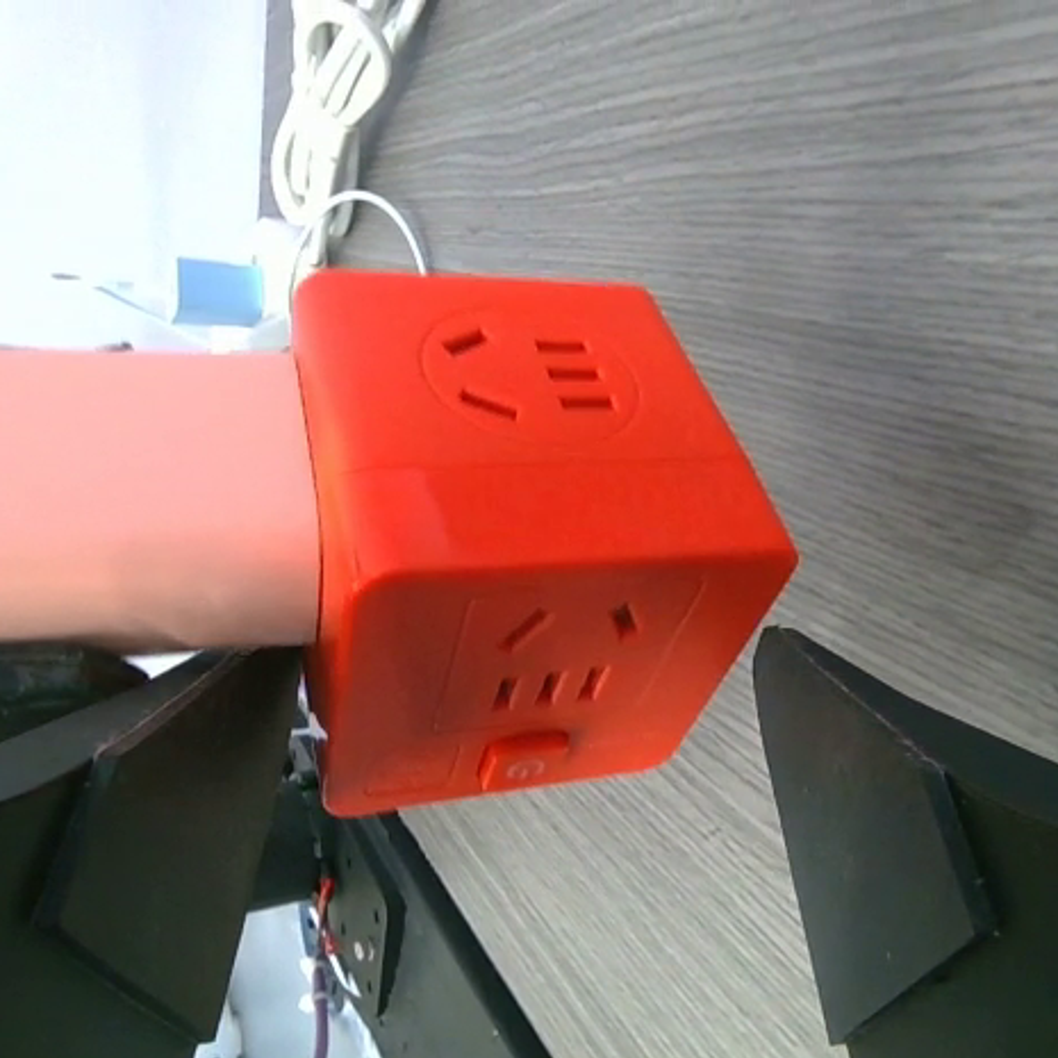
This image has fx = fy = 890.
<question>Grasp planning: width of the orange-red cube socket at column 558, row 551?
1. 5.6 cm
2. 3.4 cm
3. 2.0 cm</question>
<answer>1</answer>
